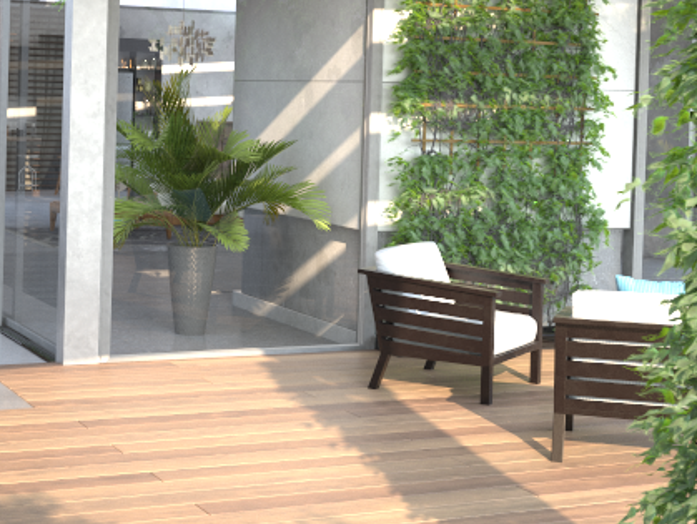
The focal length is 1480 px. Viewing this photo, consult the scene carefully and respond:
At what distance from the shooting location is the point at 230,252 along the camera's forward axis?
8.91 meters

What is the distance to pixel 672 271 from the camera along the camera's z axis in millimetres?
10494

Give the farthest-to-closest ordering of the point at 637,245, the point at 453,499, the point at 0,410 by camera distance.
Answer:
the point at 637,245 > the point at 0,410 > the point at 453,499

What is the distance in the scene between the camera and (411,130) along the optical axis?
30.3ft

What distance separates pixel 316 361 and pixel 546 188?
6.44 ft

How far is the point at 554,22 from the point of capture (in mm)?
9610

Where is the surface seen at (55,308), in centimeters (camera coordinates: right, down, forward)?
(-177, 28, 889)

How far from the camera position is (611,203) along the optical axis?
400 inches

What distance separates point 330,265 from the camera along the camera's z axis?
30.3 ft

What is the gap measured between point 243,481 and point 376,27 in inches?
154

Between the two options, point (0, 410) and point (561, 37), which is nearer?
point (0, 410)

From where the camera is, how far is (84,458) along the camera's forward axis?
6346 mm

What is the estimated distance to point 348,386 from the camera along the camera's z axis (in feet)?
26.7

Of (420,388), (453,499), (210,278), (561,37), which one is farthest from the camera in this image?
(561,37)

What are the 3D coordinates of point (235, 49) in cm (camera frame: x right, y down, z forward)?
(-68, -128, 877)

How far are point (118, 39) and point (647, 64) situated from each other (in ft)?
12.4

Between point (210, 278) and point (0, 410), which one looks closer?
point (0, 410)

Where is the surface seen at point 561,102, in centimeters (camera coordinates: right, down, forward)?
(139, -105, 970)

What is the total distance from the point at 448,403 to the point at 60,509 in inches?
109

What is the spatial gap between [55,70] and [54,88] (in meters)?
0.11

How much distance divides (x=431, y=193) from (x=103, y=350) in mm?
2261

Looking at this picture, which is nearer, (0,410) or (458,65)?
(0,410)

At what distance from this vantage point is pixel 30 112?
9.36m
